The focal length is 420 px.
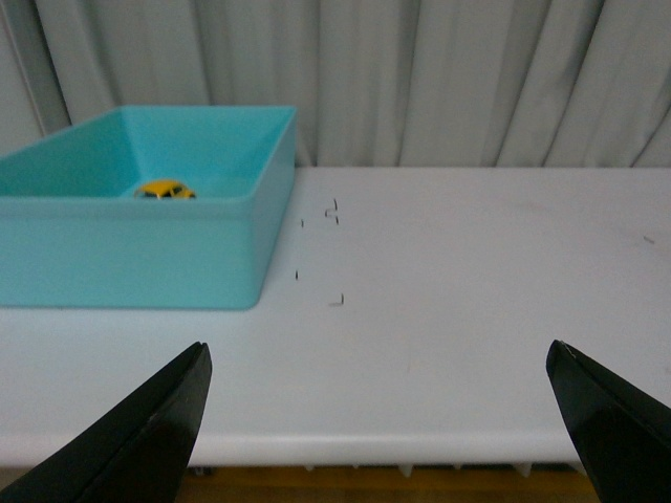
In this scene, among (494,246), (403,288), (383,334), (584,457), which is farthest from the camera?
(494,246)

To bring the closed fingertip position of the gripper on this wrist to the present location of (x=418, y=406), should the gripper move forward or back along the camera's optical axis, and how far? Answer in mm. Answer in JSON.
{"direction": "forward", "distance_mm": 191}

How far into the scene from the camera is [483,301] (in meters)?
0.395

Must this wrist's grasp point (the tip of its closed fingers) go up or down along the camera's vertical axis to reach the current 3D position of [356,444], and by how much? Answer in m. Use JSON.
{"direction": "down", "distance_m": 0.101}

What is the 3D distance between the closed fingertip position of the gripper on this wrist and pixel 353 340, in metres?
0.250

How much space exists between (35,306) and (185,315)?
0.472 feet

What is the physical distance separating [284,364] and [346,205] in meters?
0.297

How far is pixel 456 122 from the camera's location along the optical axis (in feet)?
1.903

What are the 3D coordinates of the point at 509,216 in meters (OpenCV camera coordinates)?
(0.231, -0.055, 0.554)

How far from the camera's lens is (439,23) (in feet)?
1.653

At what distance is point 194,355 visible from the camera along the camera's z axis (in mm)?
92

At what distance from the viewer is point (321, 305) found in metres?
0.383

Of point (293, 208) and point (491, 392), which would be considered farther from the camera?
point (293, 208)

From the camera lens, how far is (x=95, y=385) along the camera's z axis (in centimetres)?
30.9

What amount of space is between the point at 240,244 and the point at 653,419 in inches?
11.70

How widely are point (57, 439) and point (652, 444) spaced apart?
0.322 meters

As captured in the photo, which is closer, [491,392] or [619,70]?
[491,392]

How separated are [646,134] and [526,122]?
0.175 m

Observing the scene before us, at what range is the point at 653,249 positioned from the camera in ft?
1.604

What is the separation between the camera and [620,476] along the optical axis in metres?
0.078

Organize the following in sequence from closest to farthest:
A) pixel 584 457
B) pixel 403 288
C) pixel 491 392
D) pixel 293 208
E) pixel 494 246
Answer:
pixel 584 457 → pixel 491 392 → pixel 403 288 → pixel 494 246 → pixel 293 208

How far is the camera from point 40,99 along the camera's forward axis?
532mm

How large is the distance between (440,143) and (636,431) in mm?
566

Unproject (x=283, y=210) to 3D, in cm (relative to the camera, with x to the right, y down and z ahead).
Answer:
(-6.3, -5.8, 51.2)

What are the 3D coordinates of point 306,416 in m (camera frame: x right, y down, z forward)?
(-0.020, 0.109, 0.287)

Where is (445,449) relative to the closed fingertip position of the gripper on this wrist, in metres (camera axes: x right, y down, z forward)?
(0.063, 0.105, 0.172)

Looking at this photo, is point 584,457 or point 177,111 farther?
point 177,111
